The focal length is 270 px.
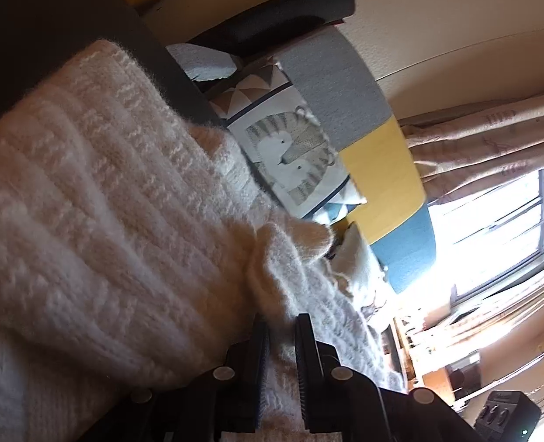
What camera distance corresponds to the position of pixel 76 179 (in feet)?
0.211

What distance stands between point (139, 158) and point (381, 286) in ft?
3.285

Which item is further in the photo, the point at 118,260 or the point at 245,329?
the point at 245,329

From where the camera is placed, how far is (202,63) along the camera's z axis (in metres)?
0.397

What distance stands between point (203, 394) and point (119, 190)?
0.070 metres

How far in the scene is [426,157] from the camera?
98.4 cm

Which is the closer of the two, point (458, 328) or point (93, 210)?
point (93, 210)

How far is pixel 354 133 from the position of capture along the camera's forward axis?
81.5 centimetres

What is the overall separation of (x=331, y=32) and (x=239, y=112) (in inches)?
17.85

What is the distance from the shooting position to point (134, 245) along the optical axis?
7.8cm

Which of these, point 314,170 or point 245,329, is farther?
point 314,170

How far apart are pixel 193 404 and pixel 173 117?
127 mm

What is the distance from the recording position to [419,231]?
101.7 cm

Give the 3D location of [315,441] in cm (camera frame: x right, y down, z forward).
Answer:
(2.5, 12.9, 11.7)

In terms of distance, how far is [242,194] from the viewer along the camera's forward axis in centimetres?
17.8

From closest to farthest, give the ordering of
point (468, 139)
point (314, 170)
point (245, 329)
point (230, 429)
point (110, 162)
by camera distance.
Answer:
point (230, 429) < point (110, 162) < point (245, 329) < point (314, 170) < point (468, 139)

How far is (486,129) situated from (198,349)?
1.304 metres

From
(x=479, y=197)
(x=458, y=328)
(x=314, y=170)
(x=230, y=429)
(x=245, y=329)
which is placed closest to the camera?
(x=230, y=429)

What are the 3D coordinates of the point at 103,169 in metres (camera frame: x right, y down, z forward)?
(-0.057, -0.019, 0.077)

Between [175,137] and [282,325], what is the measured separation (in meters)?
0.104

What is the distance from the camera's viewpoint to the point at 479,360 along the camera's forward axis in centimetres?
189.6

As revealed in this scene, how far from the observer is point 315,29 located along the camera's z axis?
727 millimetres

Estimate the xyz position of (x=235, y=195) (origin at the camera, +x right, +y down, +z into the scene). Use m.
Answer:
(-0.022, -0.015, 0.162)
